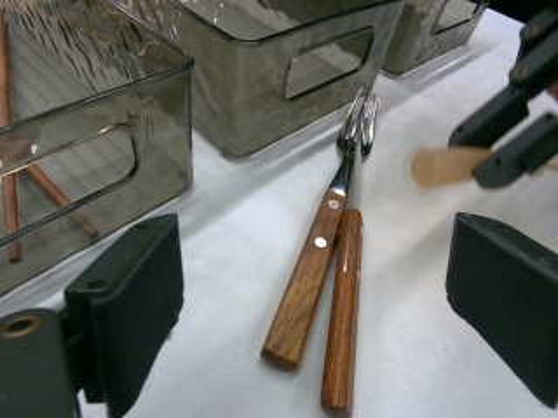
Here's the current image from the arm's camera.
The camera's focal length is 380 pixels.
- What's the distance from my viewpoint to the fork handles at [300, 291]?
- The camera is 170 millimetres from the fork handles at [300, 291].
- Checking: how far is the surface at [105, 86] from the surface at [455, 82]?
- The distance is about 294 millimetres.
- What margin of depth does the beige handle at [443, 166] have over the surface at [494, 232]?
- The beige handle at [443, 166] sits 83 millimetres further back.
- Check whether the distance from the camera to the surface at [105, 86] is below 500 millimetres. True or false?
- True
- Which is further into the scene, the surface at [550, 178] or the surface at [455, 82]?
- I'd go with the surface at [455, 82].
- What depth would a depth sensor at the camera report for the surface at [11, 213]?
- That's 171 millimetres.
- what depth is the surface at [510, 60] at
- 390 millimetres from the camera.
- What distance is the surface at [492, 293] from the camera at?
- It's 82 millimetres away.
